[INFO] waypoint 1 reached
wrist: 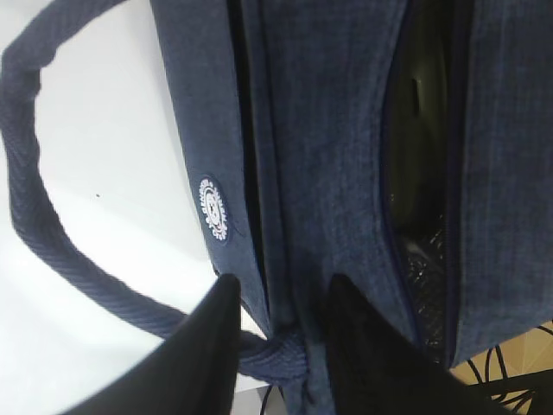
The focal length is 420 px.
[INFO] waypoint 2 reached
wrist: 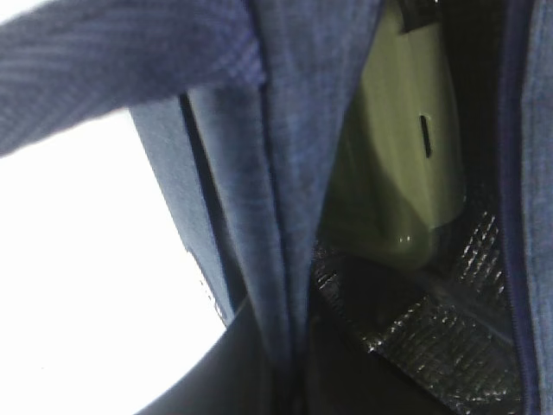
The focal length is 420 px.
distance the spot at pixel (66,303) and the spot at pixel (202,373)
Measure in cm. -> 22.3
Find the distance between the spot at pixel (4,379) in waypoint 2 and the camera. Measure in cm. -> 26.1
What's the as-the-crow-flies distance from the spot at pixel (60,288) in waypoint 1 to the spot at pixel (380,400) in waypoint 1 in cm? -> 28.3
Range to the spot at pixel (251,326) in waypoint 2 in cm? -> 8.9
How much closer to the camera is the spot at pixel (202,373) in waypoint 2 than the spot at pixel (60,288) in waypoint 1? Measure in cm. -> 22.1
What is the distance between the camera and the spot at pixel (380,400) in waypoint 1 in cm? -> 6.6
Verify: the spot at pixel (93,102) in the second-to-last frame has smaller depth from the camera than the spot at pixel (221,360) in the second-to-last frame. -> no
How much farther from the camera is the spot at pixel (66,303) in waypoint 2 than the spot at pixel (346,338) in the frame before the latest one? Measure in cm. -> 16.8
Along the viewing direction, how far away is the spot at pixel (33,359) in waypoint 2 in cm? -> 26.3
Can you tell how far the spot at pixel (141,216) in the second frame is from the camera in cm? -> 25.8
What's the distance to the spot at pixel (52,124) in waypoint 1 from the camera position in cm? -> 27.0
